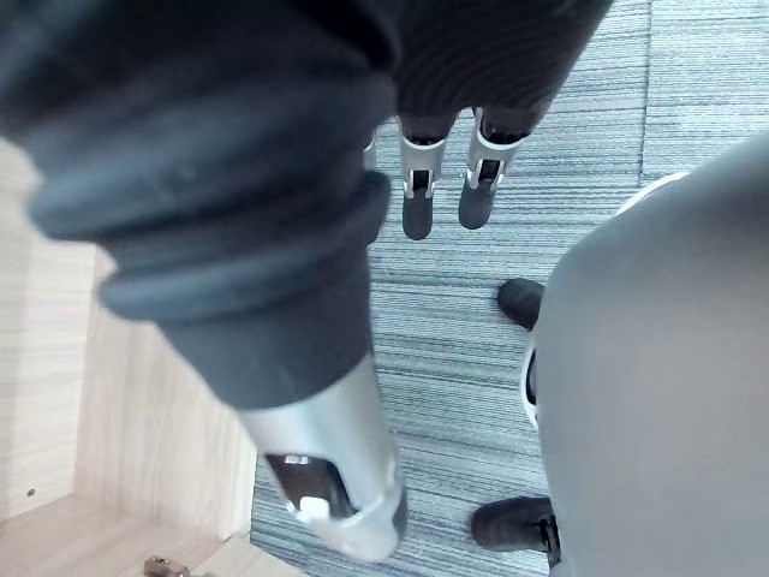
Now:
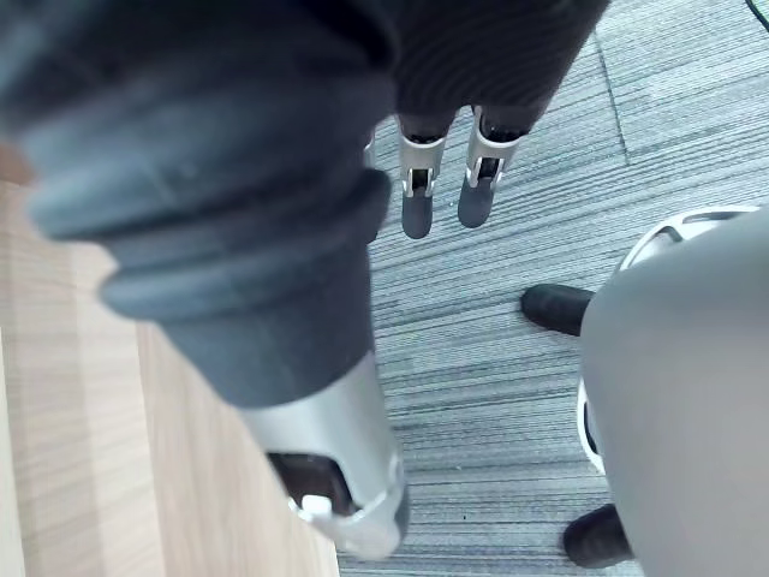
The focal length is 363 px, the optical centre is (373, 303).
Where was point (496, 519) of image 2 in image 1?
[416, 486]
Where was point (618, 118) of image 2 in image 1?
[644, 138]
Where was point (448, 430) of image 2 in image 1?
[395, 394]
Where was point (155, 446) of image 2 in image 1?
[95, 338]
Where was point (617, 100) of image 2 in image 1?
[648, 119]
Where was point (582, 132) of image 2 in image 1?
[606, 141]
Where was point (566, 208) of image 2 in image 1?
[569, 212]
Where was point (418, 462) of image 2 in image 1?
hidden
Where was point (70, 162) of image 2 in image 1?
on the gripper
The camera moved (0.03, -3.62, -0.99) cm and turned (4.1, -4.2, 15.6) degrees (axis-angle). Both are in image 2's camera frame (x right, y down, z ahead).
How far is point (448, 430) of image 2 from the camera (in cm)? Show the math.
In image 1: (395, 394)
Lens distortion: small
With the camera's turn undone = (395, 394) rotated by (-4.1, 4.2, -15.6) degrees = (450, 410)
Parallax in y = 410 - 430 = -20 px
Pixels from centre = 410 - 303 = 107 px
Depth = (focal length · move down - pixels from centre · move ahead) / parallax = (363 · (-3.62) - 107 · (-0.99)) / (-20) = (-1314.06 - (-105.93)) / (-20) = -1208.13 / (-20) = 60.4 cm
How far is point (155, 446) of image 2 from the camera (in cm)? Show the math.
In image 1: (95, 338)
Lens distortion: small
With the camera's turn undone = (95, 338) rotated by (-4.1, 4.2, -15.6) degrees = (153, 430)
Parallax in y = 430 - 446 = -16 px
Pixels from centre = 430 - 303 = 127 px
Depth = (focal length · move down - pixels from centre · move ahead) / parallax = (363 · (-3.62) - 127 · (-0.99)) / (-16) = (-1314.06 - (-125.73)) / (-16) = -1188.33 / (-16) = 74.3 cm
